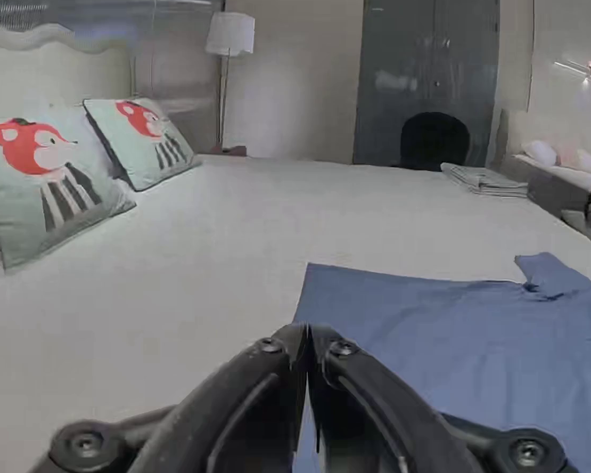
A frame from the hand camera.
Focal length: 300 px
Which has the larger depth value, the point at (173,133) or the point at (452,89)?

point at (452,89)

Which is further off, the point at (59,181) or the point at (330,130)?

point at (330,130)

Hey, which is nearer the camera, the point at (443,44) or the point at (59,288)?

point at (59,288)

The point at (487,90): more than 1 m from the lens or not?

yes

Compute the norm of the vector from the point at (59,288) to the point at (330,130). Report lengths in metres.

2.69

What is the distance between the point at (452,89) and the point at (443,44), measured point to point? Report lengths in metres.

0.46

